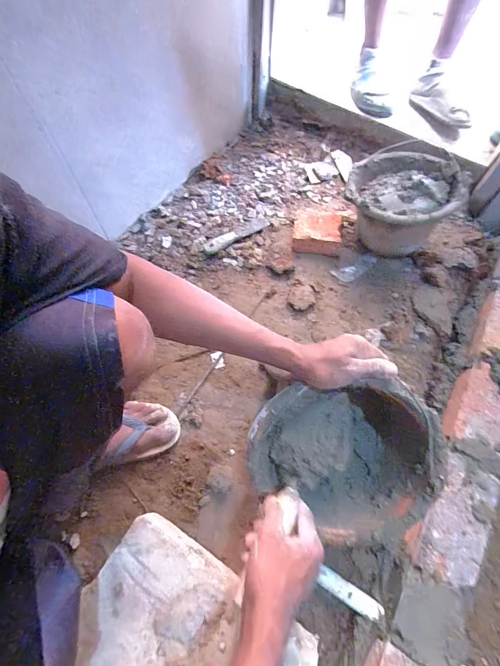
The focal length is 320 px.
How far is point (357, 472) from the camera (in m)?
0.406
